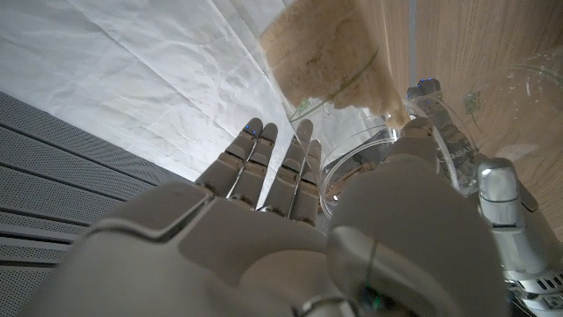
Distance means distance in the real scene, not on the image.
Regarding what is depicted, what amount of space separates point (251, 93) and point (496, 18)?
572mm

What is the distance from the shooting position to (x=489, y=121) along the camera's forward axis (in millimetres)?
336

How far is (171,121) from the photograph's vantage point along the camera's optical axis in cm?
65.6

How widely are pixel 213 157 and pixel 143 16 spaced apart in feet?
1.51

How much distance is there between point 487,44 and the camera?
0.27 m

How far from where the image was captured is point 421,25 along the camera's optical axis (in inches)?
14.32

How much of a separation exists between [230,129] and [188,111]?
15.3 centimetres

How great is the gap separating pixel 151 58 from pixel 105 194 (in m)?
1.11

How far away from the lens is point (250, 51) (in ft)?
1.90

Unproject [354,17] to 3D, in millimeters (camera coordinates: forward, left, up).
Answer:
(90, -32, 63)

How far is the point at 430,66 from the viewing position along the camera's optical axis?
0.40 m

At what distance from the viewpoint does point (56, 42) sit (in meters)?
0.45

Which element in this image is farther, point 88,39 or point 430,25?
point 88,39

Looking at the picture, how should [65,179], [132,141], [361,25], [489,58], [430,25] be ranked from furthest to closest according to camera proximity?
[65,179] → [132,141] → [430,25] → [489,58] → [361,25]

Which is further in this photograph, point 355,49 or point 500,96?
point 500,96

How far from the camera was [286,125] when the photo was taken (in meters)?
0.81

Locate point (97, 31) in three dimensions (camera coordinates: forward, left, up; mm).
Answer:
(457, 438, 290)

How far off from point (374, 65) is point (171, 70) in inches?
24.48

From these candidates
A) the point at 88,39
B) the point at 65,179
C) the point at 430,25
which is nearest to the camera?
the point at 430,25

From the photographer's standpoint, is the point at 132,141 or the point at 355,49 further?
the point at 132,141

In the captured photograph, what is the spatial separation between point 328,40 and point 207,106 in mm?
646

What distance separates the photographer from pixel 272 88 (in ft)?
2.22

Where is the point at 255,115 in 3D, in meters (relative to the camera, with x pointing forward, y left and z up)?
(0.733, 0.110, 0.172)
